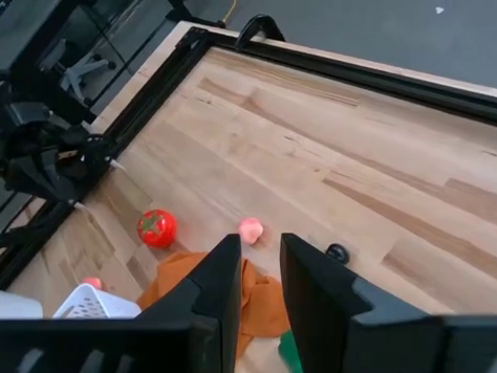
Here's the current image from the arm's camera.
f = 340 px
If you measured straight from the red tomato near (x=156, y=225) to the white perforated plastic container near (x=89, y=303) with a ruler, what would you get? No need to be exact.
distance from the red tomato near (x=156, y=225) to the white perforated plastic container near (x=89, y=303) is roughly 13 cm
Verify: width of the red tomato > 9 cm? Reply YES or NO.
NO
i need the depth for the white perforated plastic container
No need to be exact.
The distance between the camera and the white perforated plastic container comes out to 42 cm.
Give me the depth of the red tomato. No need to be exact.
Along the camera's viewing axis, the red tomato is 47 cm out.
